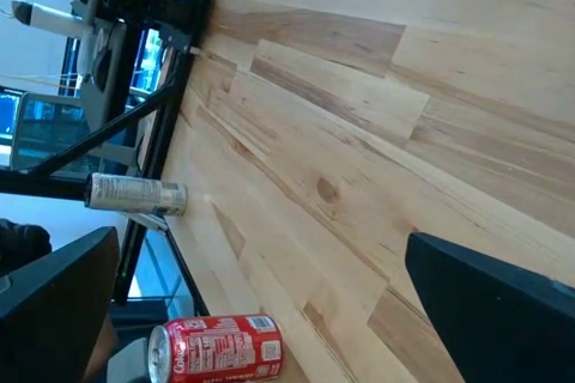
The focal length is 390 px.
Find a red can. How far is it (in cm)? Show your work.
Position in the image: (212, 353)
Endpoints: (147, 358), (281, 350)
Size in the image = sqrt((281 - 147)^2 + (358 - 350)^2) = 134 px
Physical size ≈ 13.0 cm
Distance = focal length * physical size / size in the image = 390 * 13.0 / 134 = 37.8 cm
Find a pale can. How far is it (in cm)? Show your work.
Position in the image: (120, 193)
Endpoints: (86, 190), (185, 201)
Size in the image = sqrt((185 - 86)^2 + (201 - 190)^2) = 100 px
Physical size ≈ 15.9 cm
Distance = focal length * physical size / size in the image = 390 * 15.9 / 100 = 62.0 cm
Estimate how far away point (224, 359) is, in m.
0.35
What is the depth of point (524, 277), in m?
0.08
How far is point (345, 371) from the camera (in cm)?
31.9
